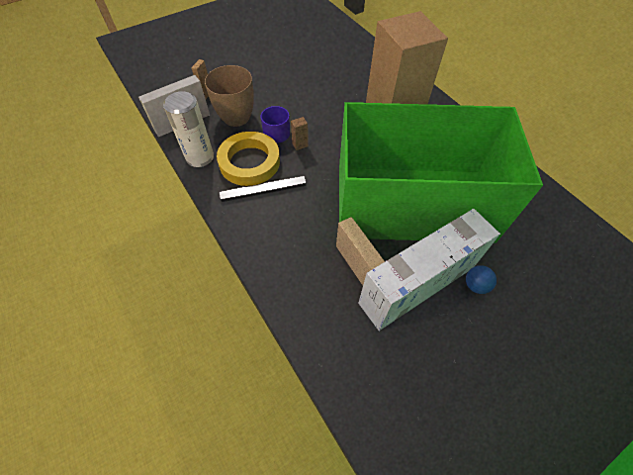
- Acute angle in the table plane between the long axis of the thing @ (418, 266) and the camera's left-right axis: 33 degrees
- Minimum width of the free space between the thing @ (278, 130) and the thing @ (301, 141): 1.6 centimetres
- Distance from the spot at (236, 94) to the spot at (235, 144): 9.0 centimetres
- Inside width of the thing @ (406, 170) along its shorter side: 14.8 centimetres
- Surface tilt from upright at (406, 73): 0 degrees
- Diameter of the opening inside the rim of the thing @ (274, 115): 5.1 centimetres
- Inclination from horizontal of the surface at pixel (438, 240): 0 degrees
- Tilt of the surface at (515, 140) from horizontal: 90 degrees
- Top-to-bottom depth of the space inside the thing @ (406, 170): 14.8 centimetres
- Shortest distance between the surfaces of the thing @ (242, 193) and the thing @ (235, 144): 0.9 centimetres
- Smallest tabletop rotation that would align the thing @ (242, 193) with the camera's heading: 75 degrees
